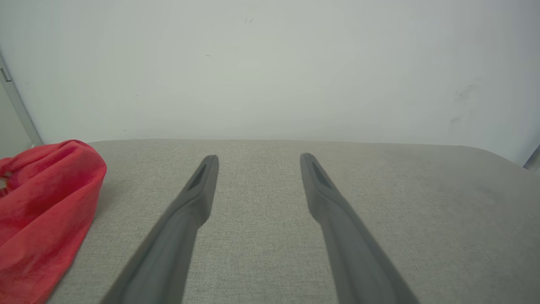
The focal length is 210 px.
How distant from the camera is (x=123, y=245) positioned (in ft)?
0.73

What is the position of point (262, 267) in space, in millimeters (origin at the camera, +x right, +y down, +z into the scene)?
(-7, 127, 212)

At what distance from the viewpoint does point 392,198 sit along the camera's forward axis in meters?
0.32

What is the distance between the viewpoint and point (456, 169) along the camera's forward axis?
414 millimetres

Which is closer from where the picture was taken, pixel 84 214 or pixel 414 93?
pixel 84 214

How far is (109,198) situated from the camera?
0.920 ft

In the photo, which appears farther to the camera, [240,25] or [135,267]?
[240,25]

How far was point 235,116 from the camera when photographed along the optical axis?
0.63 meters

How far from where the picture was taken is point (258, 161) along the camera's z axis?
1.261 feet

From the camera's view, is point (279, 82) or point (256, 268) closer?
point (256, 268)

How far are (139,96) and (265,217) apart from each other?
0.53 m

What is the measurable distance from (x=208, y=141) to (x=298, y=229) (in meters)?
0.29

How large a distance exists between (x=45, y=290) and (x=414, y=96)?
87.0cm

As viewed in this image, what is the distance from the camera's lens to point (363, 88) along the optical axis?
622 millimetres

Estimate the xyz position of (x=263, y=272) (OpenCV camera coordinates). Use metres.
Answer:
(-0.006, 0.129, 0.208)

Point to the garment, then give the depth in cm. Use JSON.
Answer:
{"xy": [42, 211], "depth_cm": 20.1}

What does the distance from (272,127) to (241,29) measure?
0.29m

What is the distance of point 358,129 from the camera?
27.17 inches
